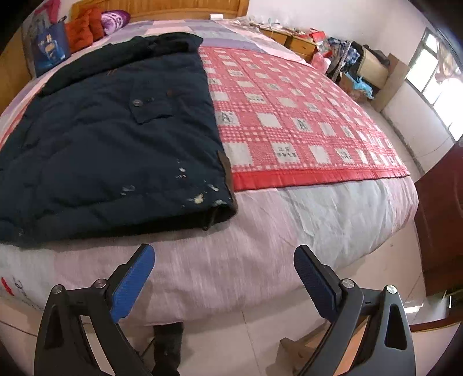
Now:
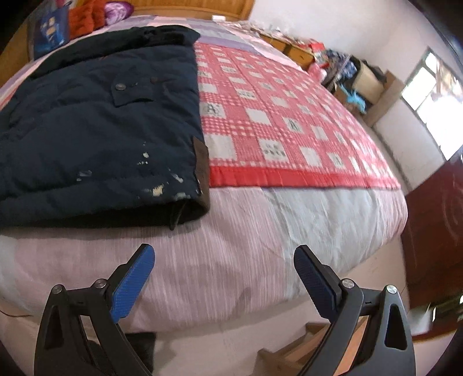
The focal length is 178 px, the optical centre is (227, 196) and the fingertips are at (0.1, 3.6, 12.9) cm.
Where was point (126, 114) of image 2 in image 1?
[152, 132]
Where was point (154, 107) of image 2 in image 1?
[176, 123]
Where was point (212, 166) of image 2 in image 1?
[233, 172]
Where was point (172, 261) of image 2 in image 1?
[206, 257]
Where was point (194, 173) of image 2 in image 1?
[225, 183]
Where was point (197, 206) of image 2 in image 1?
[227, 210]
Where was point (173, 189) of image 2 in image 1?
[211, 197]
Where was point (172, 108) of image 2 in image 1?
[193, 122]
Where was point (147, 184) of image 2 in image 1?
[188, 194]
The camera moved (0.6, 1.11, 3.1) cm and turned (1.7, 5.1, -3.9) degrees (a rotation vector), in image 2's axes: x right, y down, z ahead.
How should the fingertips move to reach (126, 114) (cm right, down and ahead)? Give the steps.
In image 1: (152, 132)
Lens distortion: too large to triangulate
Depth ≈ 18.6 cm
Right of the camera ≈ -13.0 cm
Down from the camera ≈ -10.6 cm
Offset = (right, down, depth) - fingertips = (-13.0, -10.6, 18.6) - (0.1, 3.6, 12.9) = (-13.1, -14.2, 5.7) cm
Between the fingers? no
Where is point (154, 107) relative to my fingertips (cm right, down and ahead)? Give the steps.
In image 1: (176, 123)
Lens distortion: too large to triangulate
Depth ≈ 20.2 cm
Right of the camera ≈ -9.8 cm
Down from the camera ≈ -11.8 cm
Offset = (right, down, depth) - fingertips = (-9.8, -11.8, 20.2) - (0.1, 3.6, 12.9) = (-9.9, -15.4, 7.3) cm
Between the fingers? no
